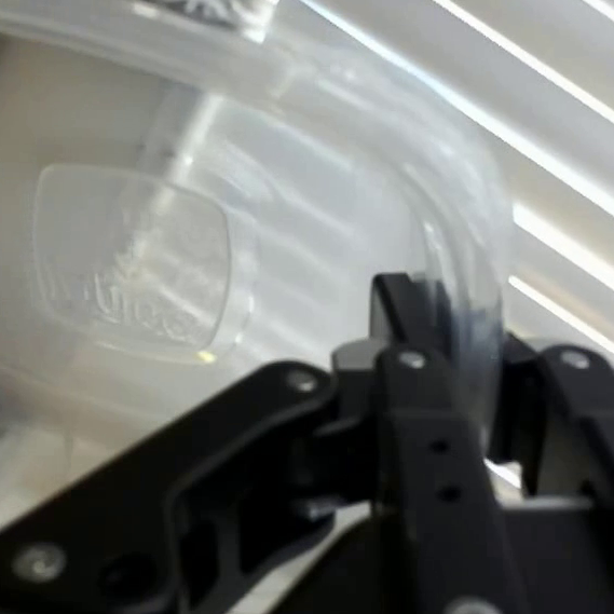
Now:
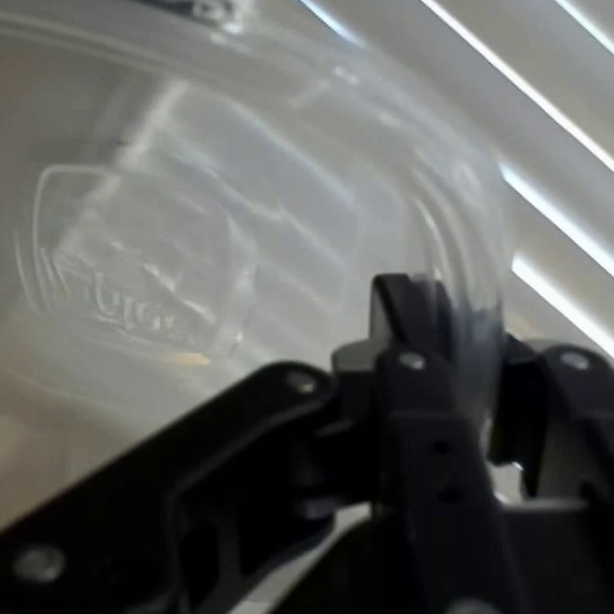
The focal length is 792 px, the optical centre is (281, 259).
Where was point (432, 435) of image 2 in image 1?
on the gripper
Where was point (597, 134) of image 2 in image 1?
[613, 104]
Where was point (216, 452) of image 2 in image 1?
on the gripper
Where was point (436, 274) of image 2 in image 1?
moved
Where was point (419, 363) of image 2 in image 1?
on the gripper
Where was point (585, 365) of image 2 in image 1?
on the gripper
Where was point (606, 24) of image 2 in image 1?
out of view
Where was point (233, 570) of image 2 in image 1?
on the gripper
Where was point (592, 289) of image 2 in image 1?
out of view
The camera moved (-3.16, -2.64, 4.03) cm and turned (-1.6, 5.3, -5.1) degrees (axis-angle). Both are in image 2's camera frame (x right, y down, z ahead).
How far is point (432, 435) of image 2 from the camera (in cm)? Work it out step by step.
Same point in image 1: it moves with the camera, so can't triangulate
Depth ≈ 10.0 cm
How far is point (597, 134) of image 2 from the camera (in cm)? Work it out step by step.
Same point in image 1: (613, 104)
Lens distortion: small
With the camera's turn undone = (613, 104) rotated by (1.6, -5.3, 5.1) degrees = (544, 113)
Shift in x = 544 - 597 = -53 px
Pixels from centre = 544 - 281 = 263 px
Depth = (focal length * move right - pixels from centre * move ahead) / shift = (792 * (-3.16) - 263 * 4.03) / (-53) = (-2502.72 - 1059.89) / (-53) = -3562.61 / (-53) = 67.2 cm
